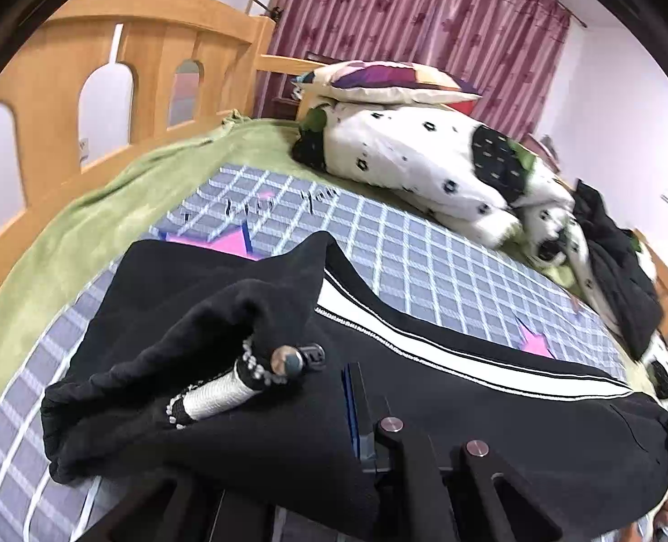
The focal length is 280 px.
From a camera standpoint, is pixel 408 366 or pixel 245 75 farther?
pixel 245 75

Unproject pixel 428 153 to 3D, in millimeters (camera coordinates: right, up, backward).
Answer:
(170, 216, -455)

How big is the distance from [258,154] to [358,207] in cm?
30.3

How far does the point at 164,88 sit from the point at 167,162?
0.547ft

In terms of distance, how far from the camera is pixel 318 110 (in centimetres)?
56.6

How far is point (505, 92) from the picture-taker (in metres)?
1.647

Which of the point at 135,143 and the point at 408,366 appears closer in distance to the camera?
the point at 408,366

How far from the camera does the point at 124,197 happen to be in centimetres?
33.3

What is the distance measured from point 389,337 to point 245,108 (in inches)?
35.21

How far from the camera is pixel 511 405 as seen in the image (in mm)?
182

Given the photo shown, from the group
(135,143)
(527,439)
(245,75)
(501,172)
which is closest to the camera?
(527,439)

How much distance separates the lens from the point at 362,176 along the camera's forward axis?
534mm

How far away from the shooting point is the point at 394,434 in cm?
6.4

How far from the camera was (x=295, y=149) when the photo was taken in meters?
0.635

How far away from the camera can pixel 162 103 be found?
408 mm

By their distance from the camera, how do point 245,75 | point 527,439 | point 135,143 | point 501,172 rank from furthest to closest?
point 245,75 → point 501,172 → point 135,143 → point 527,439

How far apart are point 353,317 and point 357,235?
0.222m

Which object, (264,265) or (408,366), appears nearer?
(408,366)

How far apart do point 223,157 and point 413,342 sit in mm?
513

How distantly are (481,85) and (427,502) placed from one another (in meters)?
2.547

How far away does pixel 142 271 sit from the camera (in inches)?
7.27

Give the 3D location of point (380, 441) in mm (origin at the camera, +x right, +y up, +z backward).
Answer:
(13, -45, -64)

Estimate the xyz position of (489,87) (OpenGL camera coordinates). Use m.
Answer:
(1.251, 1.548, -1.654)
